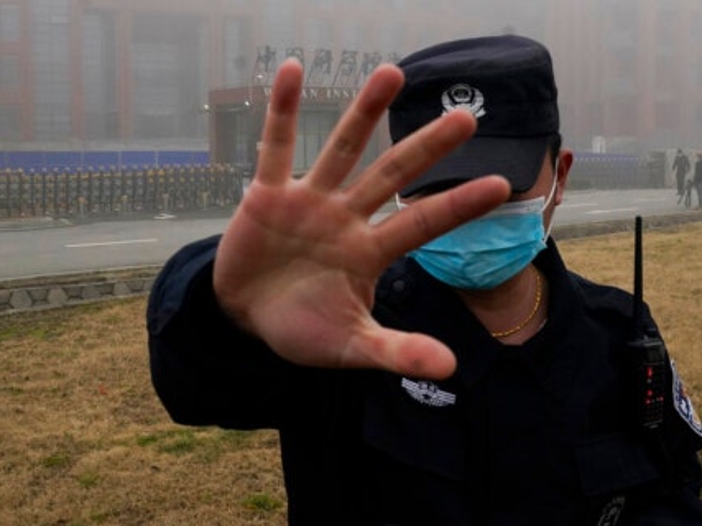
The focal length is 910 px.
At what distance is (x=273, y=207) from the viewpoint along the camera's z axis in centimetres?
120

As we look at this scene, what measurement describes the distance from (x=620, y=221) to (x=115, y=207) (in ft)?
39.4

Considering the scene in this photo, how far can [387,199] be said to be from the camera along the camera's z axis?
1171mm

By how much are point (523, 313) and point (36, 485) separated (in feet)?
9.96

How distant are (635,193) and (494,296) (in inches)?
1172

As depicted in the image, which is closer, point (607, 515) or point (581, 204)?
point (607, 515)

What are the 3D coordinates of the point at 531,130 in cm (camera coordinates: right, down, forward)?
(34, -25, 169)

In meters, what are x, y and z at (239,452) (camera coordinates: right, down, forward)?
(-0.55, 0.93, 4.50)

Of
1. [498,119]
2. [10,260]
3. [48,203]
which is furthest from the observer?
[48,203]

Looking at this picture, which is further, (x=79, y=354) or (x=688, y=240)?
(x=688, y=240)

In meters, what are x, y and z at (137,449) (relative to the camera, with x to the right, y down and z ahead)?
(-1.05, 0.92, 4.54)

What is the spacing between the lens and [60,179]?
21387mm

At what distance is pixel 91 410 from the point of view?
5.20 m

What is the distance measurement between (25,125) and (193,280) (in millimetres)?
49042

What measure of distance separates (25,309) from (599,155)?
30975 mm

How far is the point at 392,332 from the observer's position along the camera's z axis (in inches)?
46.5

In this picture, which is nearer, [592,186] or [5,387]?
[5,387]

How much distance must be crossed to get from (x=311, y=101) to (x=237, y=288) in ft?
76.5

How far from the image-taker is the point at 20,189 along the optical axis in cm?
2084

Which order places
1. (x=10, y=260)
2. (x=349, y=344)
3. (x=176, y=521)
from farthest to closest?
(x=10, y=260) → (x=176, y=521) → (x=349, y=344)

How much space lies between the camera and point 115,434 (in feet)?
15.6

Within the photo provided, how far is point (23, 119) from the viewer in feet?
154

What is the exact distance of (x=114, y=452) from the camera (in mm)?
4461
